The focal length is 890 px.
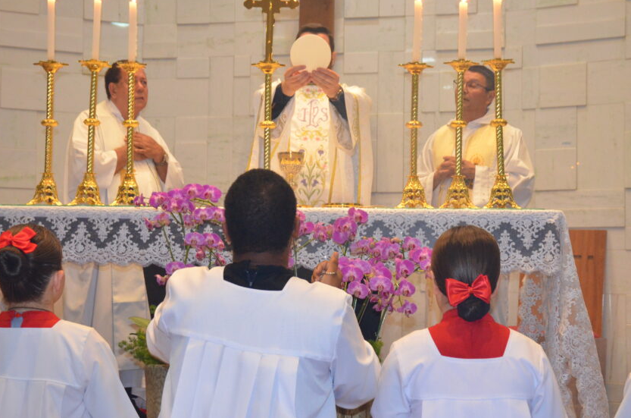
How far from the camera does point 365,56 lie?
730 cm

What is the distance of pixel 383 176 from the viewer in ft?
23.8

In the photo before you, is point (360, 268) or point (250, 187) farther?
point (360, 268)

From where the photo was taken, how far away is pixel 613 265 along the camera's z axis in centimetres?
661

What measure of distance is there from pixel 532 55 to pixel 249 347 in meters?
5.18

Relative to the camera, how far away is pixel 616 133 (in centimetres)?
663

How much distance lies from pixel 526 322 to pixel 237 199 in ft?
8.08

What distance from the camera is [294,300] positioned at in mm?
2348

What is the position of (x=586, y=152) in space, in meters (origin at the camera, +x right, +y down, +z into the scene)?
(2.04, -0.43, 6.72)

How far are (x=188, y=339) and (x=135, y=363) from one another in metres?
2.62

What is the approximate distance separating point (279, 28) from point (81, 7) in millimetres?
1655

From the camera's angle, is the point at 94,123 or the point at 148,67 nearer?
the point at 94,123

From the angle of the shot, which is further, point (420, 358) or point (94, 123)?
point (94, 123)

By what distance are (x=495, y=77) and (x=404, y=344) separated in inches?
84.8

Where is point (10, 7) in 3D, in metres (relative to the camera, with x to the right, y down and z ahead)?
(-2.46, -1.63, 7.14)

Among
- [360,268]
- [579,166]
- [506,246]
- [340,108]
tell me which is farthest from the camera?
[579,166]

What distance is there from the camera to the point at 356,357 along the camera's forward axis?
2.40 m

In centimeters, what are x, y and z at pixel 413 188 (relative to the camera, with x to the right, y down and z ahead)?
(48, -10, 437)

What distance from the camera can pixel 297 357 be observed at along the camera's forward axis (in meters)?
2.33

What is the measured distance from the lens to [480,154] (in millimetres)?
6023

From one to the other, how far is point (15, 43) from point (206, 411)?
5.52 meters

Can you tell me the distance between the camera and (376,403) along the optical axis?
8.33 ft

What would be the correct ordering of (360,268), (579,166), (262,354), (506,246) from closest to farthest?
(262,354), (360,268), (506,246), (579,166)
